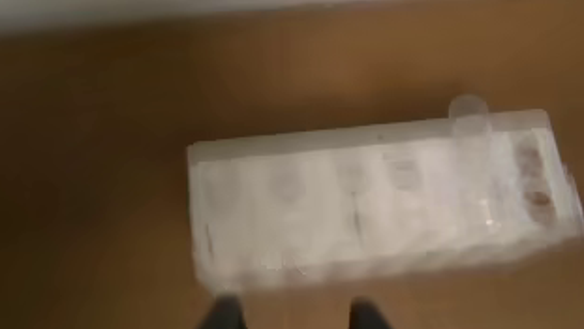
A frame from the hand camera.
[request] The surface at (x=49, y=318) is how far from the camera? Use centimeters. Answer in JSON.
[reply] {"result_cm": 35.1}
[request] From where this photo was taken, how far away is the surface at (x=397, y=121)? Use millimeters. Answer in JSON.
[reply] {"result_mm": 391}
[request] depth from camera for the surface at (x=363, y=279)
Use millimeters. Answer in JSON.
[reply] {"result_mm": 363}
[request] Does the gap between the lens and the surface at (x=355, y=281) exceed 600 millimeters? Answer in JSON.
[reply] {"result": false}
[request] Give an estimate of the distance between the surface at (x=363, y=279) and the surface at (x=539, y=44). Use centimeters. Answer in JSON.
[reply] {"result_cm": 20.3}
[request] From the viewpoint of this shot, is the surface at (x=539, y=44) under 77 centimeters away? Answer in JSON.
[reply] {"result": true}
